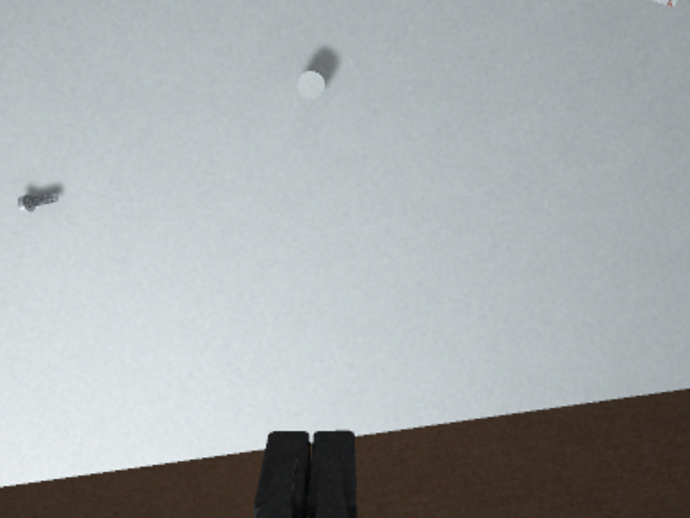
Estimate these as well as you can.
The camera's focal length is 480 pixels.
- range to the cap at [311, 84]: 26.9cm
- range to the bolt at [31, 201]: 30.1cm
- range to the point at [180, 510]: 125.3cm
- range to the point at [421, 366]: 36.1cm
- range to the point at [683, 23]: 27.2cm
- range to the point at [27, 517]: 125.7cm
